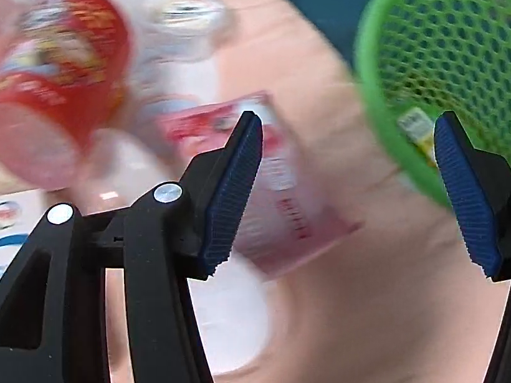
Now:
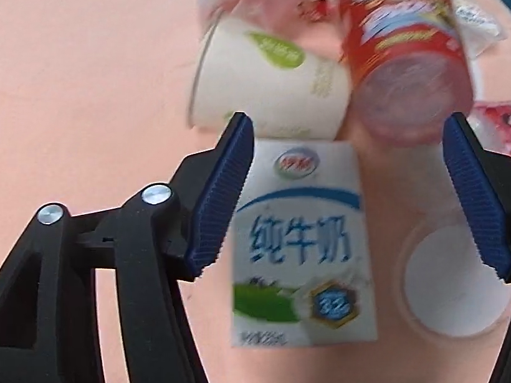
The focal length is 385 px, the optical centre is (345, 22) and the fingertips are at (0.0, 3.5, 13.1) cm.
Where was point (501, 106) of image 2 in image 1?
[222, 107]
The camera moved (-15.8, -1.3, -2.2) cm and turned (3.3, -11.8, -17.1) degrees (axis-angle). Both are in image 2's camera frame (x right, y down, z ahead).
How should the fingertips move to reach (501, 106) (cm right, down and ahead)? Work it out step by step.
Match in image 1: (222, 107)
Lens distortion: too large to triangulate
Estimated depth: about 25.9 cm
Right of the camera: about 11.4 cm
Down from the camera: about 6.1 cm
From the fingertips = (right, down, depth) - fingertips = (11.4, 6.1, 25.9) - (0.0, 3.5, 13.1) = (11.4, 2.6, 12.8) cm
Between the fingers? no
